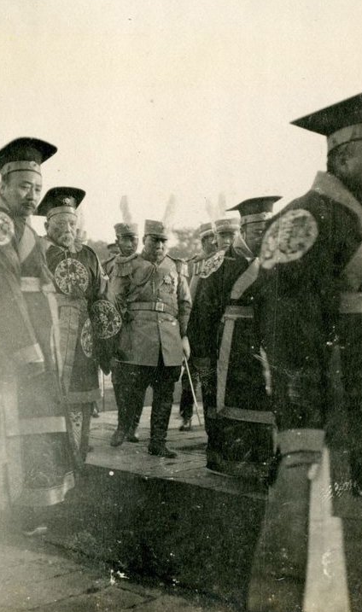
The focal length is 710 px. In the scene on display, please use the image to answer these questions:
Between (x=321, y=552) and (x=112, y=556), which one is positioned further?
(x=112, y=556)

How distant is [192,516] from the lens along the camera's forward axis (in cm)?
400

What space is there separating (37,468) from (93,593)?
2.75 feet

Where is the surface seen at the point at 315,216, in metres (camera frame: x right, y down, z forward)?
(0.54, -0.36, 2.84)

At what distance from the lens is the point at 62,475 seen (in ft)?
14.1

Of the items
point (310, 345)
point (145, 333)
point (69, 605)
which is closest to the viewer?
point (310, 345)

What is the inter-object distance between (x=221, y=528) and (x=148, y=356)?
2.53 m

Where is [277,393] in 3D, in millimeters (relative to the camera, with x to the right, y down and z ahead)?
(387, 351, 2861)

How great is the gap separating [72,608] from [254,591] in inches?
39.2

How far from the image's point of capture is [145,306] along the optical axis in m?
6.47

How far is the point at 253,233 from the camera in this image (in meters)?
4.86

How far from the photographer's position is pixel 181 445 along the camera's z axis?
19.7 ft

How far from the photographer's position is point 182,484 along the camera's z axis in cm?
411

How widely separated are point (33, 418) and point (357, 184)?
7.72 ft

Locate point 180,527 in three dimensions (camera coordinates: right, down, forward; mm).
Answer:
(-2, 1249, 4018)

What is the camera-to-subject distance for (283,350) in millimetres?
2859

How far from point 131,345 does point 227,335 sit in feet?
5.17

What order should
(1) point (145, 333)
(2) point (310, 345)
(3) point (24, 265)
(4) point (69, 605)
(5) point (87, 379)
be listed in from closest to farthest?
(2) point (310, 345) < (4) point (69, 605) < (3) point (24, 265) < (5) point (87, 379) < (1) point (145, 333)

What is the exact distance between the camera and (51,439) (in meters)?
4.27

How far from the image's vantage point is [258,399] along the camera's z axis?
4.71 metres

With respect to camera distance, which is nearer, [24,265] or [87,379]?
[24,265]

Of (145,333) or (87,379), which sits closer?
(87,379)

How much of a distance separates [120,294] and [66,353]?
62.0 inches
